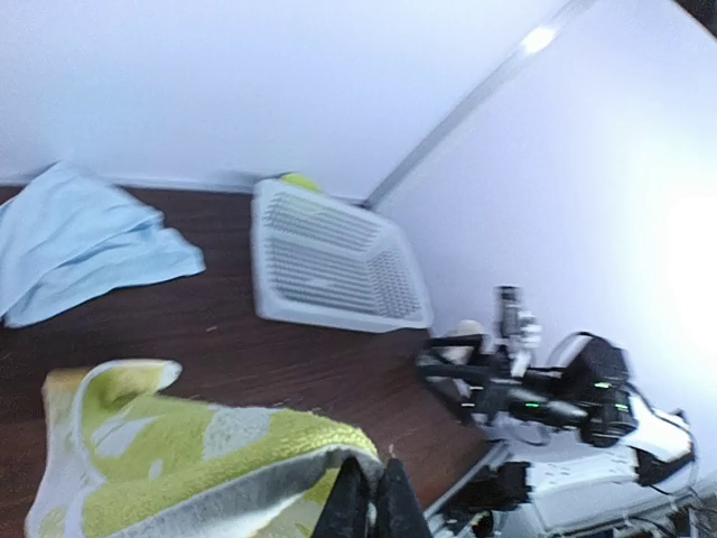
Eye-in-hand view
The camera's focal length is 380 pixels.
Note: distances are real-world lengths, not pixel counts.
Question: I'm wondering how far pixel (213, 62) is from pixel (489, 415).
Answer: 612 millimetres

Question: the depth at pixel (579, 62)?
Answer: 649 millimetres

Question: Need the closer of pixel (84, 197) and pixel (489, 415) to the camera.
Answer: pixel (489, 415)

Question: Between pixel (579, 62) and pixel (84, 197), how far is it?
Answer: 988 millimetres

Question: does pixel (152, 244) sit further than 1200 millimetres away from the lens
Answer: no

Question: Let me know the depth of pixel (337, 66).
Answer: 606 millimetres

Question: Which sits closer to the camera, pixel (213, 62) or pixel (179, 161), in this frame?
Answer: pixel (213, 62)

